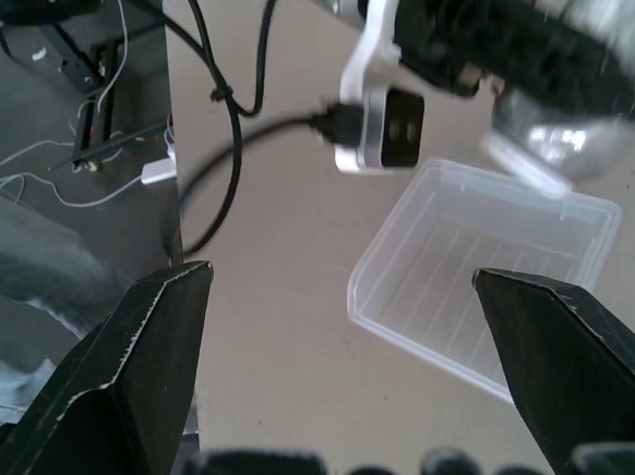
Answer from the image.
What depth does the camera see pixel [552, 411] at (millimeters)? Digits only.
76

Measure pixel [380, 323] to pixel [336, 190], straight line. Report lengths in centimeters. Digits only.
10.9

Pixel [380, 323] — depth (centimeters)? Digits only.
25.7

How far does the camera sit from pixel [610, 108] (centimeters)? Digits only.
14.1

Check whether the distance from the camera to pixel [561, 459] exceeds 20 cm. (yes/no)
No.

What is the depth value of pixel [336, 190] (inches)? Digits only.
12.6

